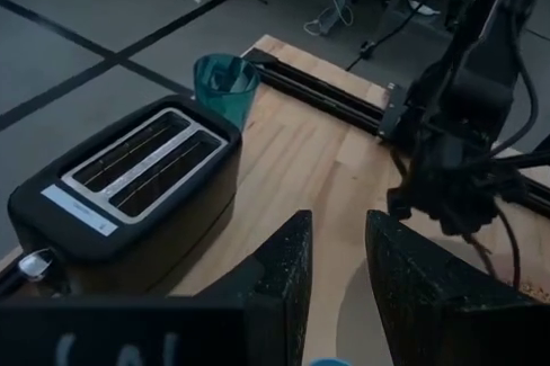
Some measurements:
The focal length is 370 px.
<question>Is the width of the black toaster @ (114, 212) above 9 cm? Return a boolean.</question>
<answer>True</answer>
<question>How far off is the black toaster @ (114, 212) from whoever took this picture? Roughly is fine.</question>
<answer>It's 0.32 m away.</answer>
